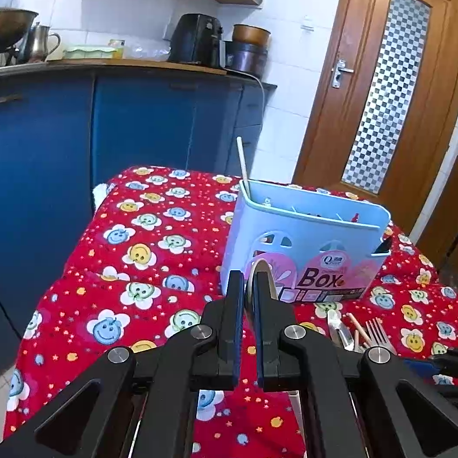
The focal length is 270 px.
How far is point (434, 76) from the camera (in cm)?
114.3
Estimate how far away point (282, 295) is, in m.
0.278
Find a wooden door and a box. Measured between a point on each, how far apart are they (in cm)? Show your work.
Wooden door: pixel (387, 86), depth ≈ 129.3 cm
Box: pixel (300, 242), depth ≈ 24.9 cm
Difference across the image ≈ 105.2 cm
Depth difference = 129.3 − 24.9 = 104.4 cm
Distance = √(difference across the image² + depth difference²) = √(105.2² + 104.4²) = 148.2 cm
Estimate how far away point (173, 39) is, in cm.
109.3
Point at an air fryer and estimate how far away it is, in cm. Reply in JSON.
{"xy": [197, 38], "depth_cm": 105.1}
